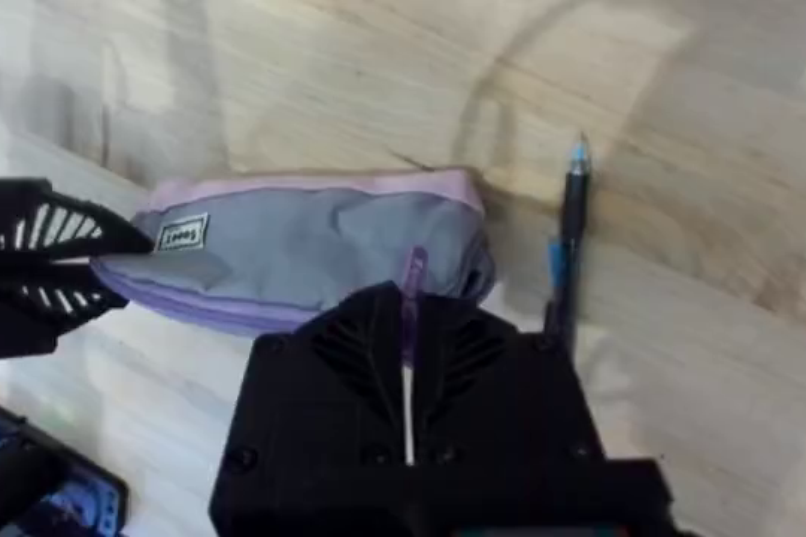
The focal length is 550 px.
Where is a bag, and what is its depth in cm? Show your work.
Pixel: (281, 240)
Endpoints: (94, 268), (486, 238)
Size in pixels = √((486 - 94)² + (268 - 238)²) = 393 px
Physical size ≈ 20.1 cm
Distance from the camera = focal length · physical size / size in pixels = 550 · 20.1 / 393 = 28.1 cm
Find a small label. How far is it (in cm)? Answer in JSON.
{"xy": [184, 231], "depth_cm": 29.9}
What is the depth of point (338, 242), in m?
0.248
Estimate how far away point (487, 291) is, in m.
0.258
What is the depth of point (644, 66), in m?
0.249
